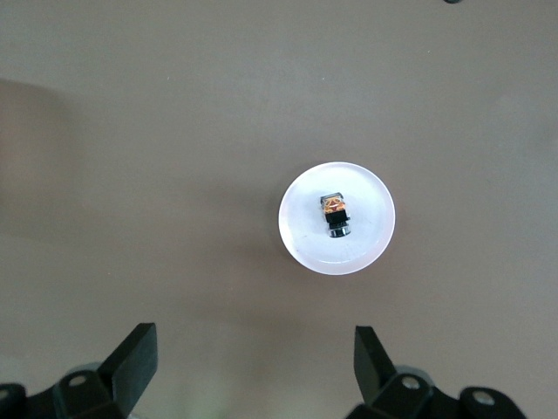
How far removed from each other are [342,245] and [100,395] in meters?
0.493

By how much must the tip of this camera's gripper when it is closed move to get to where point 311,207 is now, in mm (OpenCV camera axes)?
(61, -66, 393)

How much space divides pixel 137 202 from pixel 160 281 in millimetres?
145

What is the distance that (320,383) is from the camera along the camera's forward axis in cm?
61.9

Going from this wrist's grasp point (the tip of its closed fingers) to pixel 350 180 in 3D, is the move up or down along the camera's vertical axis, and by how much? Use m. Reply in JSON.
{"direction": "up", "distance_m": 0.109}

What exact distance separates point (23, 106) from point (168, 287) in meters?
0.383

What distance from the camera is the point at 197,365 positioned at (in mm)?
624

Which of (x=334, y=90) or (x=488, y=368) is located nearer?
(x=334, y=90)

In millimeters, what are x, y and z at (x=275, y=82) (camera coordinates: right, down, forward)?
(-9, -200, 525)

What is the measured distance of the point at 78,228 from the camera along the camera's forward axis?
585 millimetres

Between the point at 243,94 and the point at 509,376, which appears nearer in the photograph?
the point at 243,94

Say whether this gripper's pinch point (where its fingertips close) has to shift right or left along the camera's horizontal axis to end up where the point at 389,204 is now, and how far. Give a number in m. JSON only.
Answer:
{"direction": "right", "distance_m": 0.184}

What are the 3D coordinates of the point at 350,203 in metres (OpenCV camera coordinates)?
(0.114, -0.011, 0.551)

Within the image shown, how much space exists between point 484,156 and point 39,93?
723 mm

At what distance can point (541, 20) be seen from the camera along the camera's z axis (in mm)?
493

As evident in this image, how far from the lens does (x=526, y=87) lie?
1.674ft

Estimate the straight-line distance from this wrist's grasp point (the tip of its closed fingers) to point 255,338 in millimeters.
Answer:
477

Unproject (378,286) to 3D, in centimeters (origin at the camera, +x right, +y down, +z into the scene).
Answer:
(16.8, 13.1, 58.0)

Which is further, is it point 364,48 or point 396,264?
point 396,264

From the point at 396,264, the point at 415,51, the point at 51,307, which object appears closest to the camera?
the point at 415,51

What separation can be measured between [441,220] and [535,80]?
0.821 ft

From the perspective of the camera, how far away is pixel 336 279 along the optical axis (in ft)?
1.906

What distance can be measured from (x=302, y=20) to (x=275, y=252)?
1.208 feet

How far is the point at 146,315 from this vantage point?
23.99 inches

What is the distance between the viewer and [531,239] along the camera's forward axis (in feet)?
1.814

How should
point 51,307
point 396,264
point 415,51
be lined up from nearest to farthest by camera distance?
1. point 415,51
2. point 396,264
3. point 51,307

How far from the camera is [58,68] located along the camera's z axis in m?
0.535
